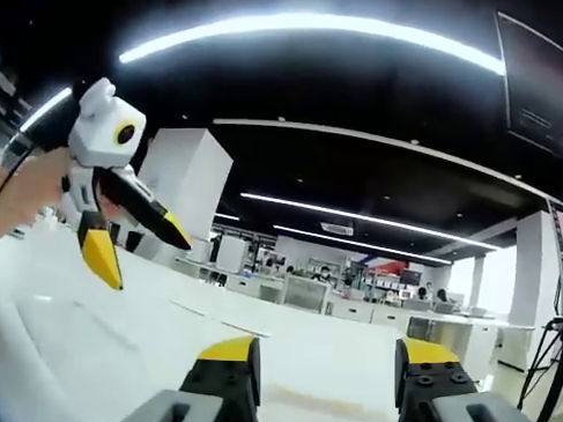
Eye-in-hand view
The 3D distance between pixel <416, 264> and pixel <164, 134> comes to 5.20 m.
From the lens, pixel <391, 90> is about 2.06 m away.
From the viewpoint of this photo, pixel <447, 245> is 4.16 m away.
In camera coordinates, pixel <435, 179> has a depth of 3.00 m.
Pixel <184, 193> is at a depth of 3.08 m.
The camera depth at pixel <416, 264> is 4.29 m.
The distance from the camera to pixel <484, 283> is 3.77 m.
